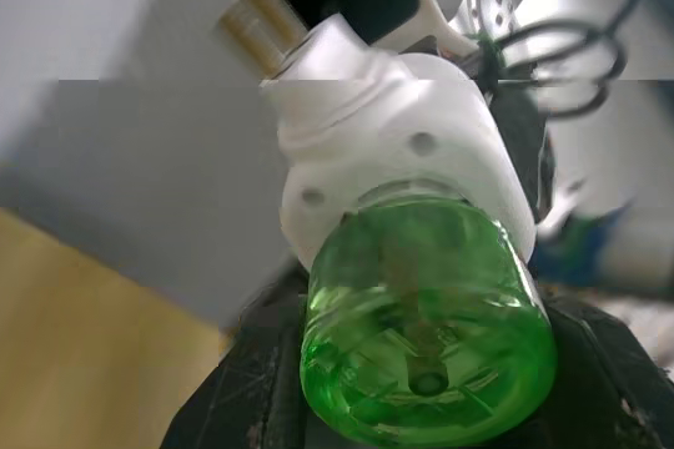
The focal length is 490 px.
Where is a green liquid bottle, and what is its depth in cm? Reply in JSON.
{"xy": [429, 351], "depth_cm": 7.8}
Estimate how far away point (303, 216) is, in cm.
11.2
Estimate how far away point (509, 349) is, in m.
0.078
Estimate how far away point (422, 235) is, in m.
0.090
